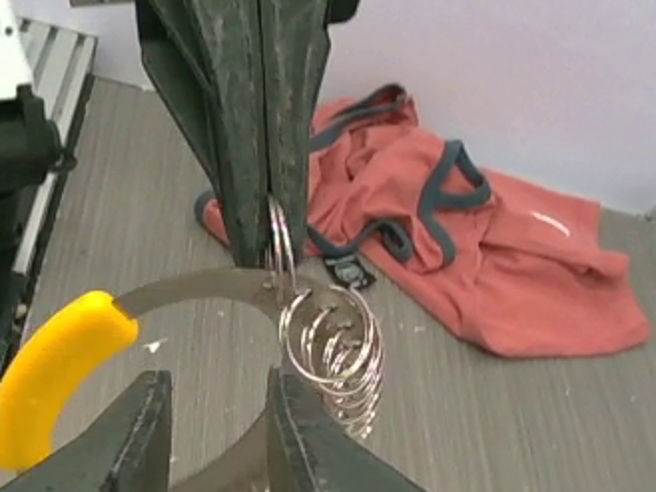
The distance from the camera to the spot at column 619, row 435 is 70.9 centimeters.
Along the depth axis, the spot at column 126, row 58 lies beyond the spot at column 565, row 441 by 17.0 centimeters.
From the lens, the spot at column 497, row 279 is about 76.9 centimeters away.
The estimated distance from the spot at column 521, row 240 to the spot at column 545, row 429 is 19.7 centimeters.
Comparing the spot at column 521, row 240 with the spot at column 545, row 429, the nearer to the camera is the spot at column 545, row 429.
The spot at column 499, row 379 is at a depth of 70.5 centimeters.
